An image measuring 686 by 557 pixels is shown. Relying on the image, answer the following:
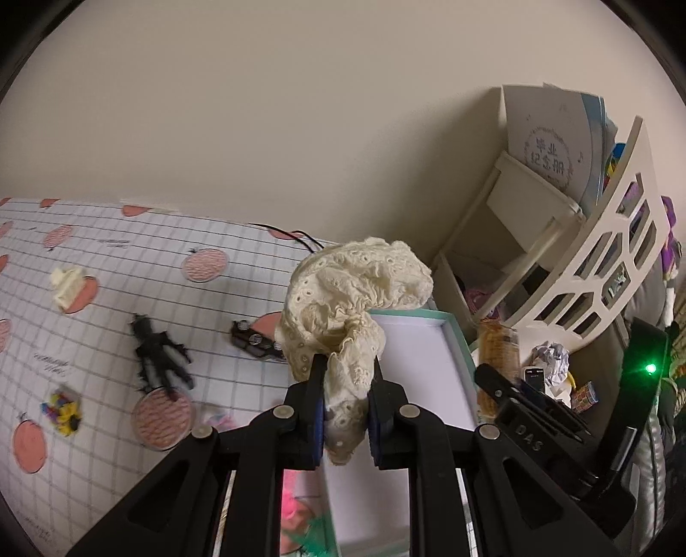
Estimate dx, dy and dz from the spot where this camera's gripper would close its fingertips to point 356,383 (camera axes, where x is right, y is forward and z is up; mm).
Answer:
(5, -38, 3)

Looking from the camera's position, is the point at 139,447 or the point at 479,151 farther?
the point at 479,151

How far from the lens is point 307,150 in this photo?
1.331ft

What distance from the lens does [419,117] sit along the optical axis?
368mm

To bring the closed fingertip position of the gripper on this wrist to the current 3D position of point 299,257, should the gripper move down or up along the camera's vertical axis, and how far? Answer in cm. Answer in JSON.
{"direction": "up", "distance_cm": 9.4}

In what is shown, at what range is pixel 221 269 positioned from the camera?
13.37 inches

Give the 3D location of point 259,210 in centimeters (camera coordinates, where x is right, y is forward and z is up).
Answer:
(-16.3, 47.9, 16.6)

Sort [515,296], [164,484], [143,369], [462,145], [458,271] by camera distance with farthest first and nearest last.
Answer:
1. [515,296]
2. [458,271]
3. [462,145]
4. [143,369]
5. [164,484]

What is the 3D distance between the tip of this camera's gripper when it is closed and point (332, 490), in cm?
16.9

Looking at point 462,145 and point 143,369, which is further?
point 462,145

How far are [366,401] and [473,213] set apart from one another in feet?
1.732

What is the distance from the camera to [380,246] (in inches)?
5.58

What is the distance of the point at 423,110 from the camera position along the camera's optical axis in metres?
0.358

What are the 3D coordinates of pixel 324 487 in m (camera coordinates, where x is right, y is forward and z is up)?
(-0.016, 0.191, -0.172)

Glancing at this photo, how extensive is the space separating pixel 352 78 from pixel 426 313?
394 mm

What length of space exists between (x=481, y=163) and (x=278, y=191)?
406 millimetres

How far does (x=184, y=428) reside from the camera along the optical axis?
19.5 centimetres

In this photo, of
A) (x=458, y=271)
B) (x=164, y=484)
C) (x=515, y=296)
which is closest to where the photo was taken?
(x=164, y=484)

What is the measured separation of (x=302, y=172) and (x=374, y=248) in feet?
1.212

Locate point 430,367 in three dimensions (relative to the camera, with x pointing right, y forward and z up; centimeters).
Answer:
(12.2, 34.3, -10.0)

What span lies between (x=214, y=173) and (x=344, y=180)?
0.801ft

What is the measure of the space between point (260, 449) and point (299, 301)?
0.064m

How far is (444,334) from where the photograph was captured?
38.5 cm

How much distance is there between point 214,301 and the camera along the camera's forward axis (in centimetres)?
30.3

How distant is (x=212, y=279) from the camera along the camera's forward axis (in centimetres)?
32.2

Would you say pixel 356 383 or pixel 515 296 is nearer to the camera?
pixel 356 383

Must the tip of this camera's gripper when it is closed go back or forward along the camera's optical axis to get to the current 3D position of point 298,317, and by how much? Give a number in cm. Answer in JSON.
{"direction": "back", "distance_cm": 2.2}
